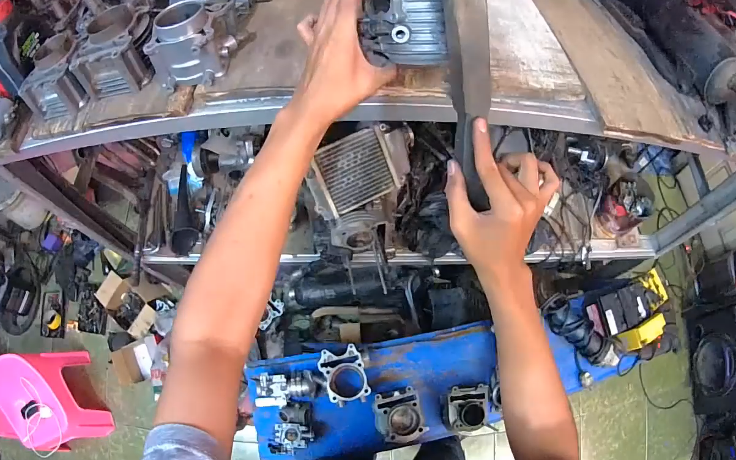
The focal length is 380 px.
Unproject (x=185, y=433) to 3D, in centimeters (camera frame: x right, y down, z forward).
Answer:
(-13.3, 14.8, 22.2)

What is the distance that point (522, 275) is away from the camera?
347 millimetres

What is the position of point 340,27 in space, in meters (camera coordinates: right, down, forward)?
(-0.024, -0.189, 0.316)

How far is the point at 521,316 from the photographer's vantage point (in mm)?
349

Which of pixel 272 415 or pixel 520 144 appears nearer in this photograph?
pixel 272 415

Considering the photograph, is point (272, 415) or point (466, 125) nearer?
point (466, 125)

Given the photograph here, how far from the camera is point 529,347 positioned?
0.344 meters

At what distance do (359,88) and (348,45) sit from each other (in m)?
0.049

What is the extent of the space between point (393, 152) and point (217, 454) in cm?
62.0

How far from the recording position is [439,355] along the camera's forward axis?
88.5 cm

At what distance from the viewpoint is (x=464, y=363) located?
0.853 metres

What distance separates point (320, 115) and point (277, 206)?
0.319 ft

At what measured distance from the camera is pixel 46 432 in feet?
3.036

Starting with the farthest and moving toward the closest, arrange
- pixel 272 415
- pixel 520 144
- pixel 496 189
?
pixel 520 144, pixel 272 415, pixel 496 189

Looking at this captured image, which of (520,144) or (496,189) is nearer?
(496,189)

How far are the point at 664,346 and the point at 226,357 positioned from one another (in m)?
1.138

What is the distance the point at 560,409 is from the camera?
33.1 cm

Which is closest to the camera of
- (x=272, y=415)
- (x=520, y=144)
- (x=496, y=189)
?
(x=496, y=189)

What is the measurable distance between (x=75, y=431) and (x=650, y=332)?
6.213 feet

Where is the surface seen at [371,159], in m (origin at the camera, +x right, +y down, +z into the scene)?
(0.007, -0.138, 0.729)

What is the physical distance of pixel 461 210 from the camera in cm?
34.1

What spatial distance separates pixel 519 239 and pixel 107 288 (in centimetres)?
149.4

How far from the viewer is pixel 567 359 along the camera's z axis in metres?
0.854
